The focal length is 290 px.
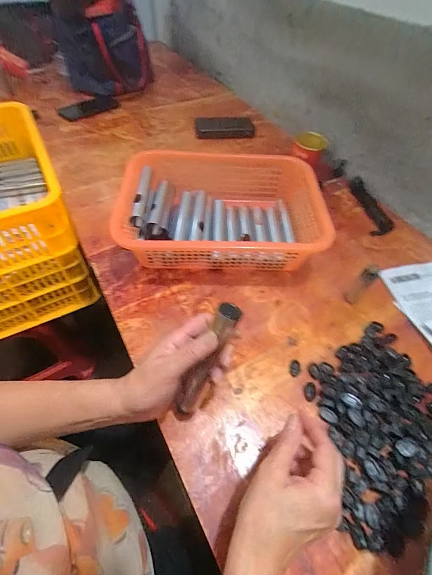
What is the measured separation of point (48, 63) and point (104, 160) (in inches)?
16.49

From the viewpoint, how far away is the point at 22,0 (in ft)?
2.313

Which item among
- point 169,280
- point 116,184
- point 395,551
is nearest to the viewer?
point 395,551

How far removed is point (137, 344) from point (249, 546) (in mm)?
264

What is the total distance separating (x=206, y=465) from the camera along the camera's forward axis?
1.089ft

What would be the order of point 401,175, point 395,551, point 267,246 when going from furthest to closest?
point 401,175
point 267,246
point 395,551

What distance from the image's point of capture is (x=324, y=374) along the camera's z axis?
39.6cm

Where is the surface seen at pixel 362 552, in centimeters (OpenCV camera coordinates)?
(14.7, 26.7, 29.3)

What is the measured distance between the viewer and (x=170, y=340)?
0.982 ft

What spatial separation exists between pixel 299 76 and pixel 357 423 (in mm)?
719

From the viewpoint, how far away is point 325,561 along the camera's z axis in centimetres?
28.8

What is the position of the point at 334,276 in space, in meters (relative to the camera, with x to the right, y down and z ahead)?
(0.206, -0.019, 0.505)

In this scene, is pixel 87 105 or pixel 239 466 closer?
pixel 239 466

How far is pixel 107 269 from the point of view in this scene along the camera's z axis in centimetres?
50.2

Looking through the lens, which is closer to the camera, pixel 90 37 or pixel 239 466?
pixel 239 466

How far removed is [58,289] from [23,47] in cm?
72.3

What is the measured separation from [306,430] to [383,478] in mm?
125

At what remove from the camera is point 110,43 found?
818 mm

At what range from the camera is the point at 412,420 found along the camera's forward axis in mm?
361

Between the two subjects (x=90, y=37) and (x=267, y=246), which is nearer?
(x=267, y=246)

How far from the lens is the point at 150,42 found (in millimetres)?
1168

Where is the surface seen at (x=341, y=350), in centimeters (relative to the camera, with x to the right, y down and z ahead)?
(18.0, 9.0, 41.7)

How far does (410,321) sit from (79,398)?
473mm
